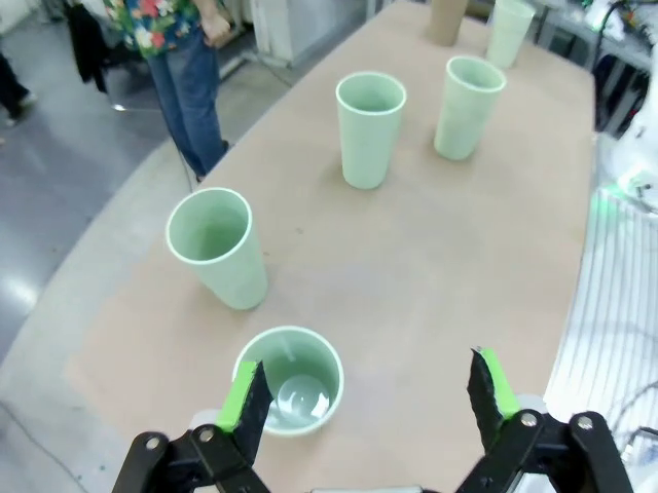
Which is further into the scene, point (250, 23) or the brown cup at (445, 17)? point (250, 23)
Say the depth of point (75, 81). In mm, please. 2295
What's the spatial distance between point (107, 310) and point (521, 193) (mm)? 678
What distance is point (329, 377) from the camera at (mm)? 368
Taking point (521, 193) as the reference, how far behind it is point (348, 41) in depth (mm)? 210
